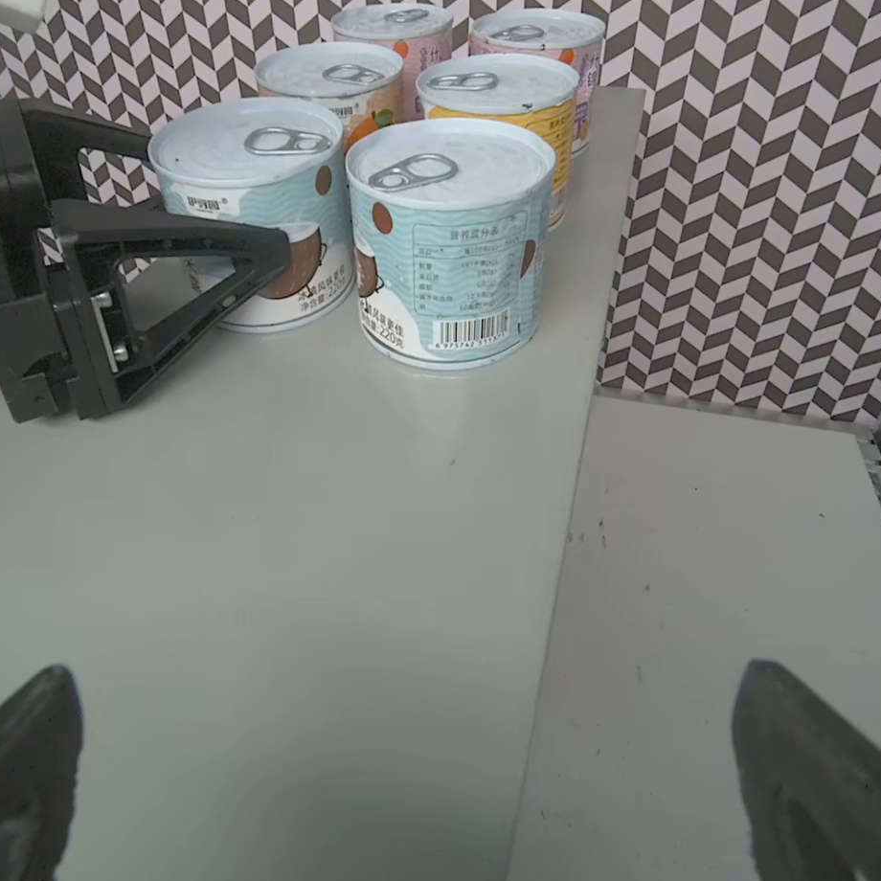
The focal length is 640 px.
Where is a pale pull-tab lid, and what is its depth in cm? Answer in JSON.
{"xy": [420, 170], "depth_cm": 22.5}
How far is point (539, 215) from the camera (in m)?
0.22
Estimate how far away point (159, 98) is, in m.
0.72
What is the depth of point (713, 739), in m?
0.46
